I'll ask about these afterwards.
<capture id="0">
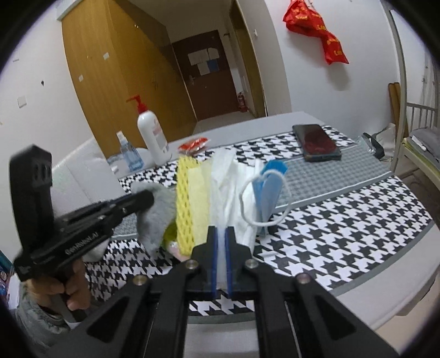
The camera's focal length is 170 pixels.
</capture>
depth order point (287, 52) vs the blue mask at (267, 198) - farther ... point (287, 52)
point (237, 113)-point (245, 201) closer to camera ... point (245, 201)
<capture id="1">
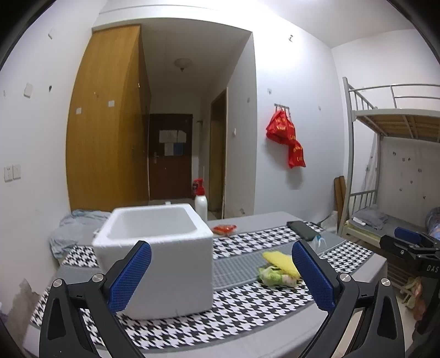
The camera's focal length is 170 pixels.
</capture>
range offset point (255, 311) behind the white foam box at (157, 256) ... 5.0 centimeters
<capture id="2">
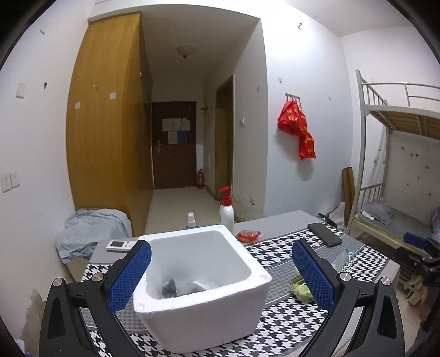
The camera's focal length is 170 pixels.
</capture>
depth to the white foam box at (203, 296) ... 16.5 centimeters
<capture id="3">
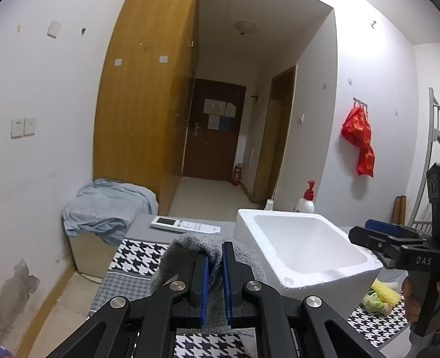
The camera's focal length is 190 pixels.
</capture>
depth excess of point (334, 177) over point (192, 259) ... 136.2 centimeters
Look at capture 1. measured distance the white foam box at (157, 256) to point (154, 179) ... 391.5 centimeters
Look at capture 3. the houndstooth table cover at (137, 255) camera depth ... 37.7 centimeters
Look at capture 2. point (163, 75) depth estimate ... 286.8 centimeters
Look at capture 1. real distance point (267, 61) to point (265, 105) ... 57.7 centimeters
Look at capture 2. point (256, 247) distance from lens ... 52.3 centimeters
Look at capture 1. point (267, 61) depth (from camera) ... 140.0 centimeters
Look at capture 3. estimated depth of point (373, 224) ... 23.8 centimeters
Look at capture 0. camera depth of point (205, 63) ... 294.8 centimeters
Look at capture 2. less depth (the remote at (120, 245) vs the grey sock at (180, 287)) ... the grey sock
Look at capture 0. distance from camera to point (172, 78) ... 240.9 centimeters
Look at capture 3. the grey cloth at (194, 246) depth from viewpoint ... 10.6 centimeters
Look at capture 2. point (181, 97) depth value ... 343.1 centimeters
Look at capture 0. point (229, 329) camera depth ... 11.4 centimeters
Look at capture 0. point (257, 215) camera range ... 14.9 centimeters
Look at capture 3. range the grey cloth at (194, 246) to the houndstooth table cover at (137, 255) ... 34.3 centimeters
